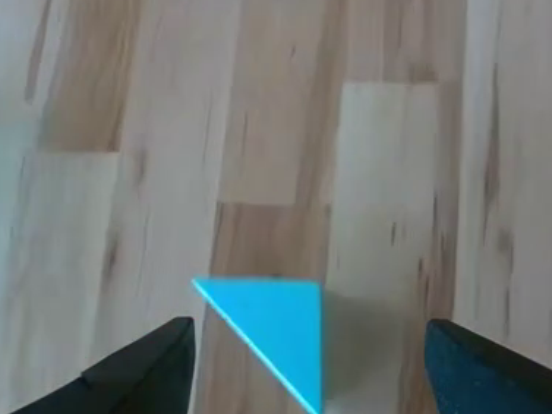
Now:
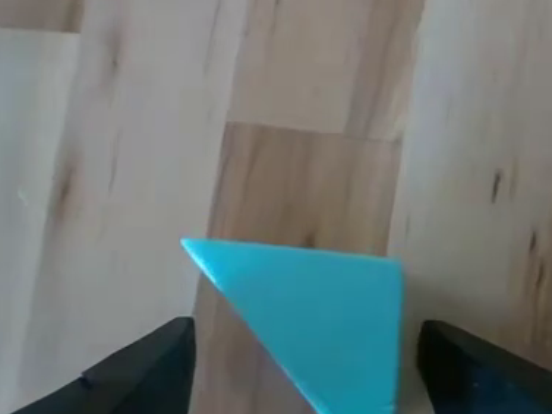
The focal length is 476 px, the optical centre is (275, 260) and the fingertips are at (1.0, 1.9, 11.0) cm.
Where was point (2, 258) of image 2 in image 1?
[72, 306]
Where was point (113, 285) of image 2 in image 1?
[148, 317]
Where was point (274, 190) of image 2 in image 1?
[251, 246]
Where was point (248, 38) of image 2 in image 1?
[227, 148]
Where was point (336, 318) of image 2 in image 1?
[285, 319]
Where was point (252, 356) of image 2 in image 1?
[242, 353]
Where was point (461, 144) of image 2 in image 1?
[369, 207]
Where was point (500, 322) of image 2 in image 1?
[404, 321]
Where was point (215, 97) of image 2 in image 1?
[209, 187]
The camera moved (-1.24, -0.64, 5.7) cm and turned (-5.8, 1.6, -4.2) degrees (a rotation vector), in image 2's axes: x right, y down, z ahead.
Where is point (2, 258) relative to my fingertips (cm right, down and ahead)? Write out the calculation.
In image 1: (72, 306)
Lens distortion: small
With the camera's turn undone = (72, 306) rotated by (5.8, -1.6, 4.2) degrees = (56, 242)
Disparity in x = 56 - 2 = 54 px
Pixels from centre = 56 - 275 = -219 px
Depth = (focal length × move right - pixels from centre × move ahead) / disparity = (476 × (-1.24) - (-219) × 5.7) / 54 = (-590.24 - (-1248.3)) / 54 = 658.06 / 54 = 12.2 cm
Right of the camera = (x - centre x) × depth / focal length = (2 - 275) × 12.2 / 476 = -7.0 cm
Down from the camera = (y - centre y) × depth / focal length = (258 - 260) × 12.2 / 476 = -0.1 cm
Offset = (right, down, depth) - fingertips = (-7.0, -0.1, 12.2) - (1.0, 1.9, 11.0) = (-8.0, -2.0, 1.2) cm
Between the fingers? no
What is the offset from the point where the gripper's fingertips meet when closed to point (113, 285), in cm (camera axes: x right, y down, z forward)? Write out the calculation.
In image 1: (148, 317)
Lens distortion: small
With the camera's turn undone = (148, 317) rotated by (5.8, -1.6, 4.2) degrees = (132, 259)
Disparity in y = 259 - 285 = -26 px
Pixels from centre = 259 - 260 = -1 px
Depth = (focal length × move down - pixels from centre × move ahead) / disparity = (476 × (-0.64) - (-1) × 5.7) / (-26) = (-304.64 - (-5.7)) / (-26) = -298.94 / (-26) = 11.5 cm
Right of the camera = (x - centre x) × depth / focal length = (113 - 275) × 11.5 / 476 = -3.9 cm
Down from the camera = (y - centre y) × depth / focal length = (285 - 260) × 11.5 / 476 = 0.6 cm
Offset = (right, down, depth) - fingertips = (-3.9, 0.6, 11.5) - (1.0, 1.9, 11.0) = (-4.9, -1.3, 0.5) cm
Between the fingers? maybe
